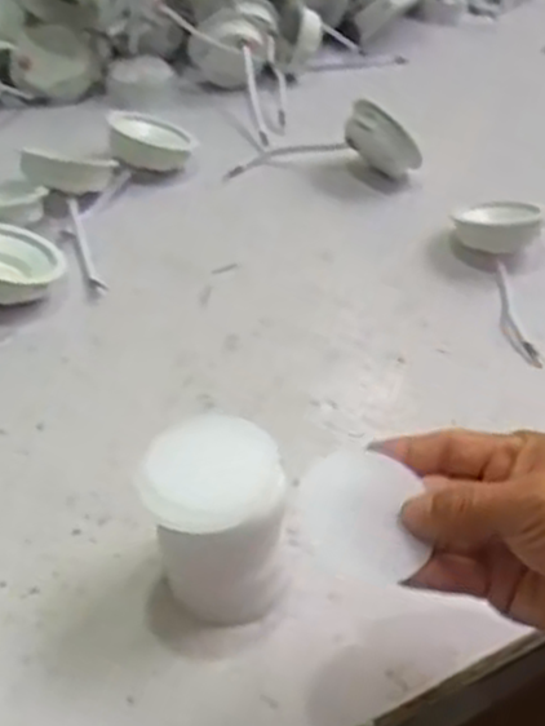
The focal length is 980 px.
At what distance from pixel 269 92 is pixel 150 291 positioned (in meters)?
0.300

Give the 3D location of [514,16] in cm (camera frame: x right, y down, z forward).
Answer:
(27.6, -39.4, 109.0)

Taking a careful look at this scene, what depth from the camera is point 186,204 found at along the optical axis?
76.2 cm

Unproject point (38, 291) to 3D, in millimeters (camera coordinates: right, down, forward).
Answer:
(-147, -46, 648)

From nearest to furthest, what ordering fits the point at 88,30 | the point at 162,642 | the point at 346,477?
the point at 346,477
the point at 162,642
the point at 88,30

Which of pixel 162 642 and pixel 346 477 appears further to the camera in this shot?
pixel 162 642

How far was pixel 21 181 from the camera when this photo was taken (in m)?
0.743

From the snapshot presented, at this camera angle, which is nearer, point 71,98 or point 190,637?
point 190,637

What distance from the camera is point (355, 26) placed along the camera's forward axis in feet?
3.243

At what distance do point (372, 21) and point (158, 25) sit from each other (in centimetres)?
21.4

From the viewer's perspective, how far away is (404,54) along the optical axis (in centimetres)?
100.8

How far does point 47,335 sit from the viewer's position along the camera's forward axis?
2.104 ft

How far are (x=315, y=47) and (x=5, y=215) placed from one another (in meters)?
0.378

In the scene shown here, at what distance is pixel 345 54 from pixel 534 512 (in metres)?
0.701

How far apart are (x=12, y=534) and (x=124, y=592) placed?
0.072m

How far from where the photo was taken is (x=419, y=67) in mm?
981

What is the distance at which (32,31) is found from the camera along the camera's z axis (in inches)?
34.20

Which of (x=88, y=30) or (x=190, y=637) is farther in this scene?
(x=88, y=30)

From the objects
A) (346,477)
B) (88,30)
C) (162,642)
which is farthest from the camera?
(88,30)

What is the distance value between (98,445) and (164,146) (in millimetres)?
316

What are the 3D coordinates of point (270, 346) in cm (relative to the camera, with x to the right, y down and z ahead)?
(0.0, -1.0, 63.9)

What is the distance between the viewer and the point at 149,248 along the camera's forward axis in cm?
71.4

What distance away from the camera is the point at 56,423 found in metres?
0.578
